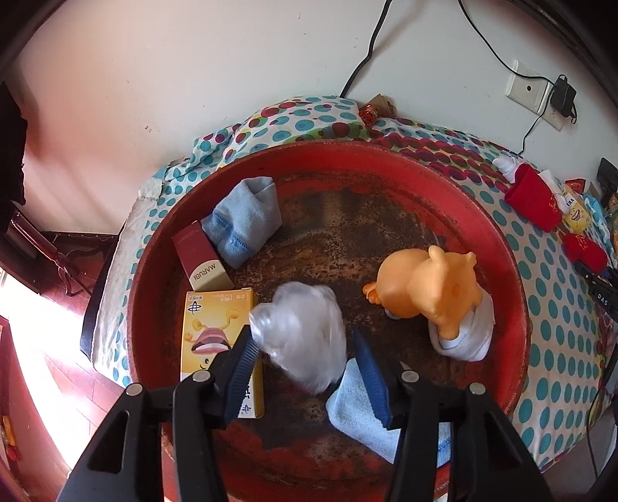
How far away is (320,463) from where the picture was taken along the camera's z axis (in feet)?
0.397

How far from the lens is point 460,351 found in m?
0.127

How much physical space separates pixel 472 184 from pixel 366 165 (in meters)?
0.158

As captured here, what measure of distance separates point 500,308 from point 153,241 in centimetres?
30.6

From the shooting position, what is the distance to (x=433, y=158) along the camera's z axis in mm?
269

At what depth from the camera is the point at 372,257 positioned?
19.8cm

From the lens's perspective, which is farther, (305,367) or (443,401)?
(305,367)

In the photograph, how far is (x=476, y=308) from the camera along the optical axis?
0.124 meters

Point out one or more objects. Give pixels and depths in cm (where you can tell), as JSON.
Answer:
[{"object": "round red tray", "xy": [502, 247], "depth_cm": 15.7}, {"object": "yellow cardboard box", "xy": [220, 340], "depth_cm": 13.8}, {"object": "blurred clear plastic bag", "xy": [303, 334]}]

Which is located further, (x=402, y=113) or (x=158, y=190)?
(x=158, y=190)

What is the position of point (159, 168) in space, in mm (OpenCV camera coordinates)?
(-390, -266, 510)

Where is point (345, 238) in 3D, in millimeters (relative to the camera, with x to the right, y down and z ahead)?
(36, -26, 208)

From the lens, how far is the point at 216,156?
1.420ft

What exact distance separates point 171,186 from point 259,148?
32.2 centimetres

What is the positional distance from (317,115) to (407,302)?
27.4 cm

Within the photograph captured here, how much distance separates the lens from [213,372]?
78mm

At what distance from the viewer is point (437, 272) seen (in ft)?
0.363
